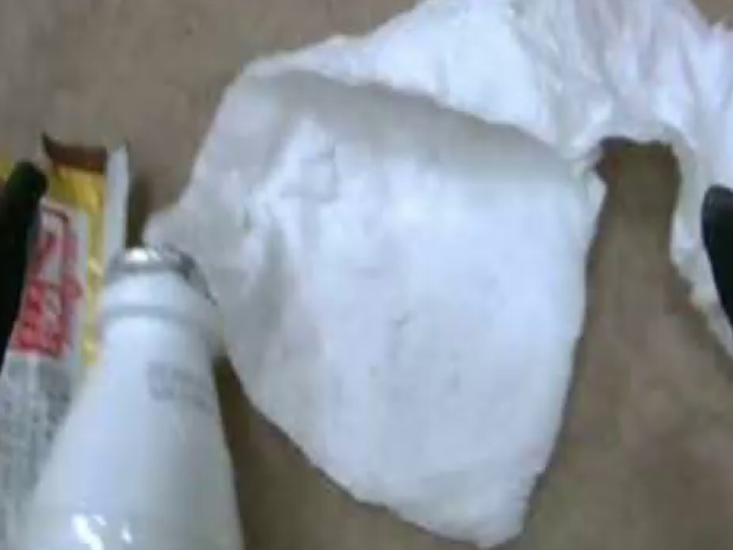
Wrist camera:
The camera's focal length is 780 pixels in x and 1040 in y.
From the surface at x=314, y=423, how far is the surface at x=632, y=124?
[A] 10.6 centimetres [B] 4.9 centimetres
[A]
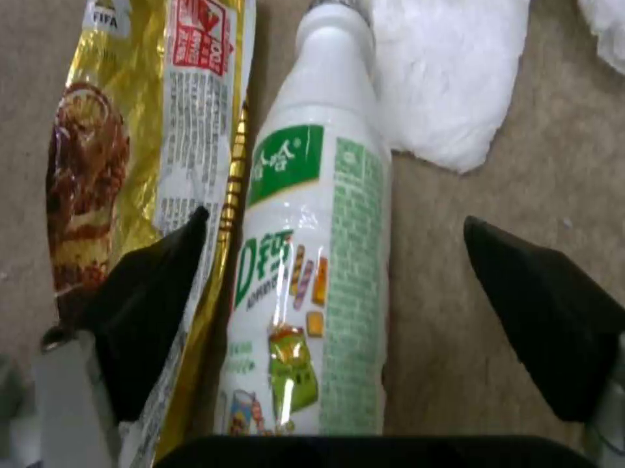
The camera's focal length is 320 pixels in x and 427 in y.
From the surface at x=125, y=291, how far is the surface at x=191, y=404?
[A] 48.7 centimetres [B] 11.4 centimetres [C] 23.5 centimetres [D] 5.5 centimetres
[D]
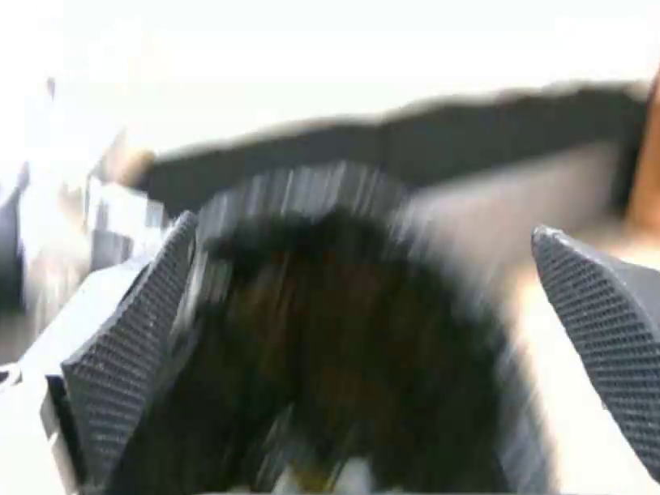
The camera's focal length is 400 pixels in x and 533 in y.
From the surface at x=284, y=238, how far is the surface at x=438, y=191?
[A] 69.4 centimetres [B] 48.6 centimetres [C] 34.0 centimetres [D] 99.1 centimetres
[B]
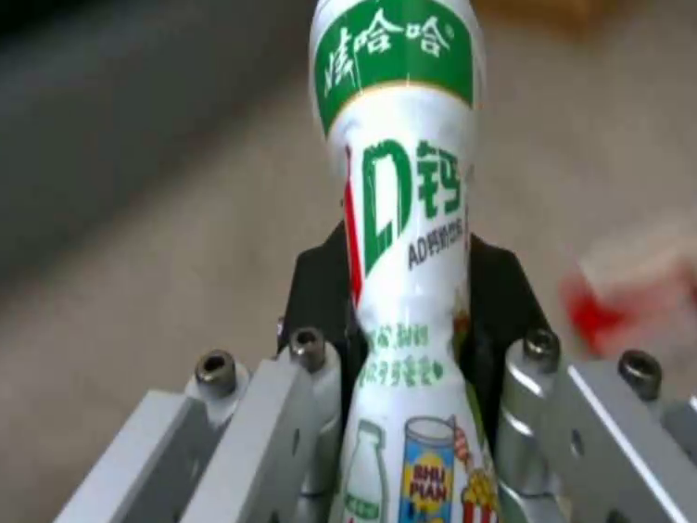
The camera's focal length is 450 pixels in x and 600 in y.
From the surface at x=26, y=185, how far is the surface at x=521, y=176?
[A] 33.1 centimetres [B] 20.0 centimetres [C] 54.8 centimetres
[C]
